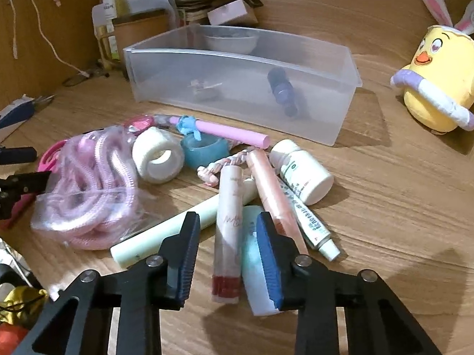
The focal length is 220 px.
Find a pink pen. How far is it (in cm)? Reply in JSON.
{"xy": [230, 132], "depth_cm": 16.0}
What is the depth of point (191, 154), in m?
0.172
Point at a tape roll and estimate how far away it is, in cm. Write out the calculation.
Pixel: (159, 155)
Endpoints: (153, 126), (162, 183)
Size in the image = √((162 − 153)² + (183 − 126)²) = 58 px
True size ≈ 4.4 cm
Depth = focal length × true size ÷ size in the image = 220 × 4.4 ÷ 58 = 16.7 cm
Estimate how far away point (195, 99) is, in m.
0.241
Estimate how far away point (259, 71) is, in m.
0.185
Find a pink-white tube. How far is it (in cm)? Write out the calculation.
Pixel: (229, 224)
Endpoints: (215, 233), (241, 235)
Size in the image = √((241 − 215)² + (235 − 233)²) = 26 px
True size ≈ 1.5 cm
Depth = focal length × true size ÷ size in the image = 220 × 1.5 ÷ 26 = 12.7 cm
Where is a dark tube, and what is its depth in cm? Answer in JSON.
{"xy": [282, 89], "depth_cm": 18.8}
